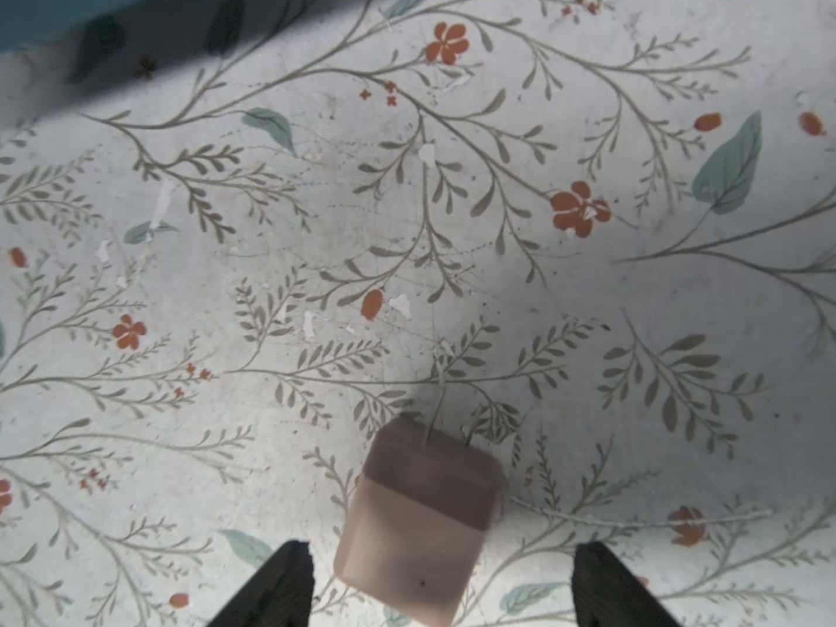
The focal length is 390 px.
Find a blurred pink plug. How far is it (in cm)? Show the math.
Location: (418, 521)
Edges: (353, 494), (482, 548)
Apparent size = √((482 − 353)² + (548 − 494)²) = 140 px
Real size ≈ 4.0 cm
Depth = focal length × real size / apparent size = 390 × 4.0 / 140 = 11.1 cm
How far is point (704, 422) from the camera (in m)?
0.13
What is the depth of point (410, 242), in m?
0.14
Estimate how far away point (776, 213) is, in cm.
12.8
